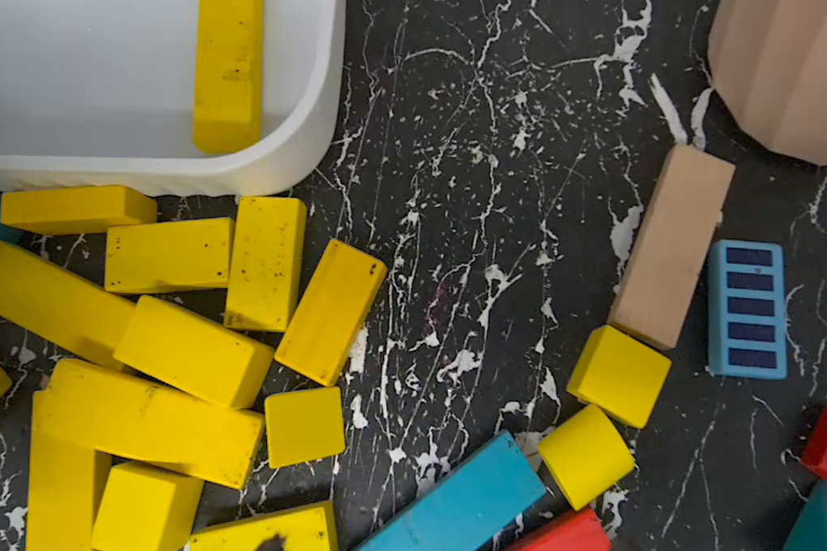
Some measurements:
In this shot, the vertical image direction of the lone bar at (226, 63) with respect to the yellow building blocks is up.
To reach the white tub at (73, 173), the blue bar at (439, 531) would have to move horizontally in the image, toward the left.
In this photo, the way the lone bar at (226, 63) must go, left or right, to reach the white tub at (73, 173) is left.
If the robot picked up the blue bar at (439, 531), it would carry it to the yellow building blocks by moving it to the left in the frame.
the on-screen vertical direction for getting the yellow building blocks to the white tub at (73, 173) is up
